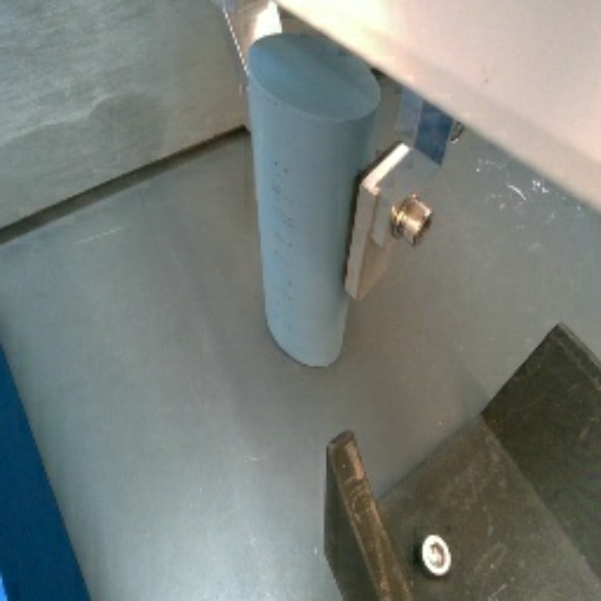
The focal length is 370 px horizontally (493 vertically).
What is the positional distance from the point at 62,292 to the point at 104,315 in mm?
32

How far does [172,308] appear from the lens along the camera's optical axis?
0.197 m

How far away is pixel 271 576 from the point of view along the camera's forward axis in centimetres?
13.5

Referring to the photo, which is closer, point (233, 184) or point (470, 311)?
point (470, 311)

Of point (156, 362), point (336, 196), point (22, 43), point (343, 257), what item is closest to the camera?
point (336, 196)

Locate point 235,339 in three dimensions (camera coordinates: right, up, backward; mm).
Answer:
(-29, -14, -186)

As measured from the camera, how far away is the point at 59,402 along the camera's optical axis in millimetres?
174

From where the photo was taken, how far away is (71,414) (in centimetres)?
17.0

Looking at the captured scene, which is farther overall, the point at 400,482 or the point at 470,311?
the point at 470,311

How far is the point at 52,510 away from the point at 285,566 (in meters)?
0.093

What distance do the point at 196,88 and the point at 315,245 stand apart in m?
0.176

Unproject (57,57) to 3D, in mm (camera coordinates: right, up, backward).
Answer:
(-146, 115, -226)

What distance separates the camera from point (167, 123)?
249 millimetres

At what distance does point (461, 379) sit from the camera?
168 mm

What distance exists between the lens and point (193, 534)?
5.64 inches

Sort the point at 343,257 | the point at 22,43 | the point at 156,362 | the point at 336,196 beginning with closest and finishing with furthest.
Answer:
1. the point at 336,196
2. the point at 343,257
3. the point at 156,362
4. the point at 22,43

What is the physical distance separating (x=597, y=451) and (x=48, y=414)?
0.224m

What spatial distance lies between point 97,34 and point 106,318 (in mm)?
141

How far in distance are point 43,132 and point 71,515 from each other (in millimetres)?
177

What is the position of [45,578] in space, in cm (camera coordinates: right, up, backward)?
(-7.7, -6.5, -11.4)

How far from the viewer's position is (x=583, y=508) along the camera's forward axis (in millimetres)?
127

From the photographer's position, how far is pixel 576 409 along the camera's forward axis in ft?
0.426

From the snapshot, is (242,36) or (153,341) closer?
(242,36)
